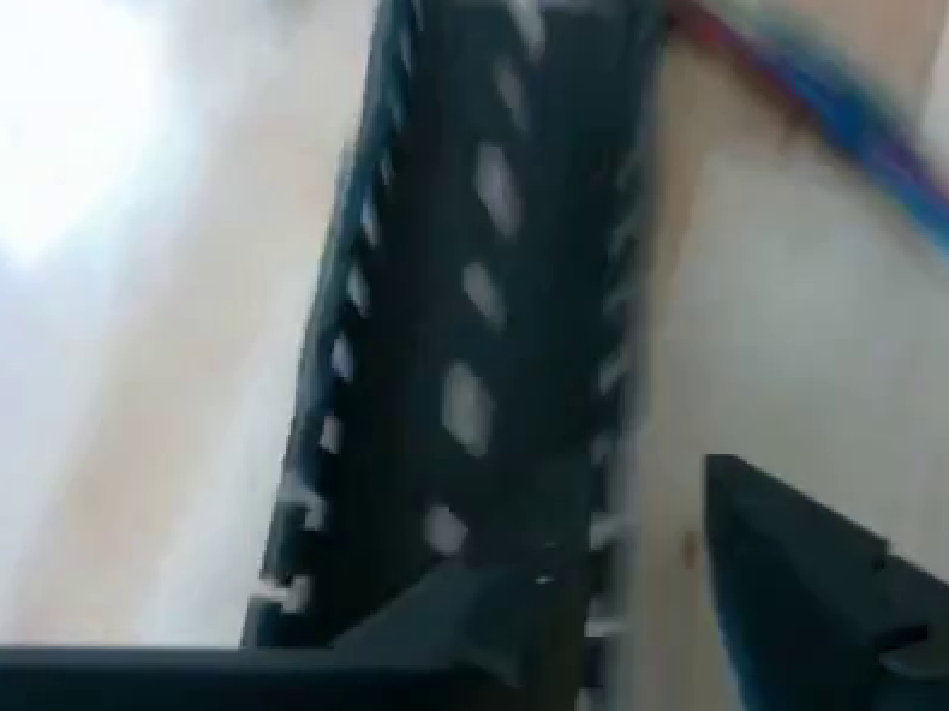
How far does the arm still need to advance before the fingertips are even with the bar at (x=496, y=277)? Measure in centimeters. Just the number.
6.5
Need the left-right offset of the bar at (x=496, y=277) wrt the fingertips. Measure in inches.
left by 1.0
